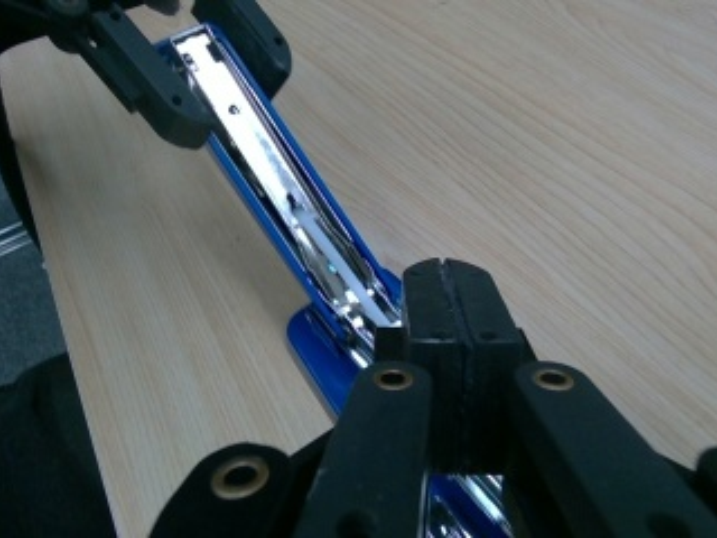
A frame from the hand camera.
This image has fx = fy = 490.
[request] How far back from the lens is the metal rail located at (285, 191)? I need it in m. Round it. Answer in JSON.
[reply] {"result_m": 0.16}
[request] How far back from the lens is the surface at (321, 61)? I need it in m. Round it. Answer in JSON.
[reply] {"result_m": 0.33}
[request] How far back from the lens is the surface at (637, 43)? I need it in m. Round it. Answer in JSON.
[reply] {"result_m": 0.29}
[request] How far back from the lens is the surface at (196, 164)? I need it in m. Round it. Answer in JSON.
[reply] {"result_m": 0.27}
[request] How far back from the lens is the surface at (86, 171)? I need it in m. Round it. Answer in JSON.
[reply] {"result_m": 0.28}
